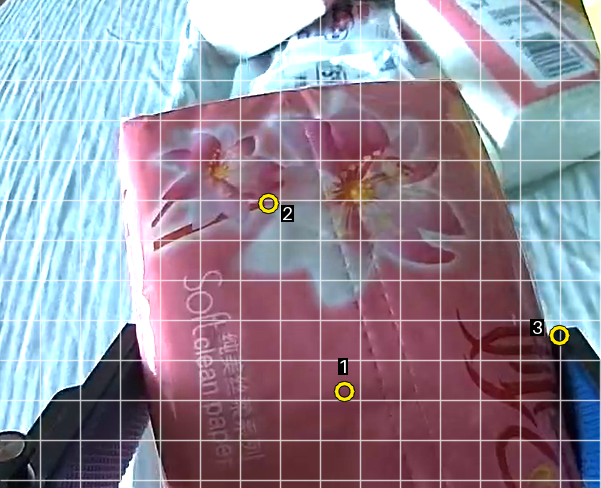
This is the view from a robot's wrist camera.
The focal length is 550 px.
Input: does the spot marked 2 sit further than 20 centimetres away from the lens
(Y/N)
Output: N
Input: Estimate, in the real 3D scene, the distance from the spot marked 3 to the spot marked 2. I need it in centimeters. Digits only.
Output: 6
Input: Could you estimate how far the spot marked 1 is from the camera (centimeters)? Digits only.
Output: 9
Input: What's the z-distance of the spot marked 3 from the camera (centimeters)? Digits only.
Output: 10
